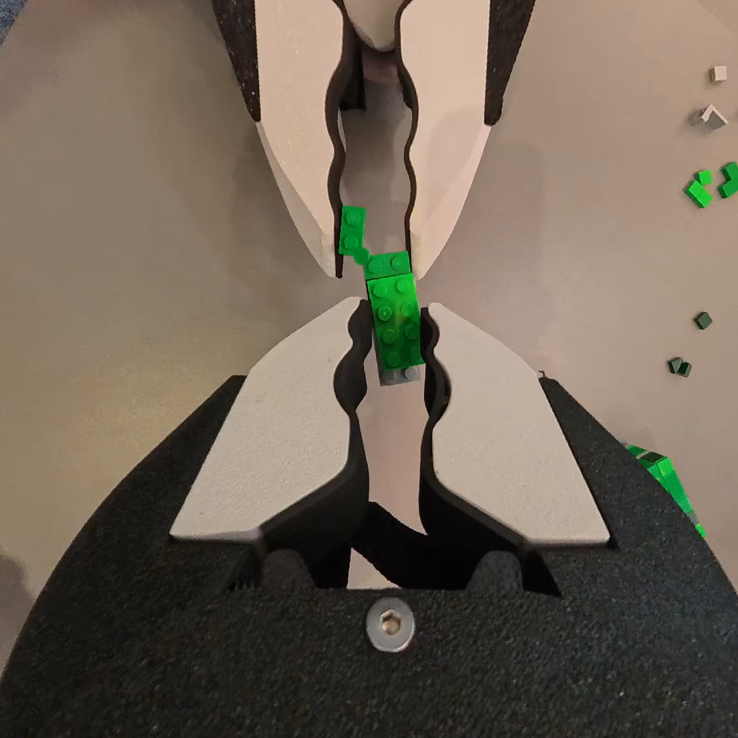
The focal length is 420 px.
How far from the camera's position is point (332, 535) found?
0.244 ft

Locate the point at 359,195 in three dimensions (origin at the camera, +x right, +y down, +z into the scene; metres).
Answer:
(-0.004, -0.093, 0.215)

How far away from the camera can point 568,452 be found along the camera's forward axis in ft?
0.25

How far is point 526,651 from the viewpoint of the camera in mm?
49

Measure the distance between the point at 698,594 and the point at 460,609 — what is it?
34 millimetres

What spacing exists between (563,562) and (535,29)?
0.27 metres

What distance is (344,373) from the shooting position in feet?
0.32

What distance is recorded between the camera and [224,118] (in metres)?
0.20

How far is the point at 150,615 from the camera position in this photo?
5.8cm

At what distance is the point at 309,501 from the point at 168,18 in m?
0.24

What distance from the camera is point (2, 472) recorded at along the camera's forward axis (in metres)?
0.22

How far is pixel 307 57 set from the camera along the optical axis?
0.393 ft

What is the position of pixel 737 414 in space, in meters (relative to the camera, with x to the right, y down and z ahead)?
(0.239, 0.028, 0.256)

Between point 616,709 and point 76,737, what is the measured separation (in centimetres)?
5.4

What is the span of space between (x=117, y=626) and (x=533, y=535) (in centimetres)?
5.7

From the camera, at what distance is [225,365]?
221mm

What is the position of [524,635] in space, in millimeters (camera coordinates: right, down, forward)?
(18, 31, 50)
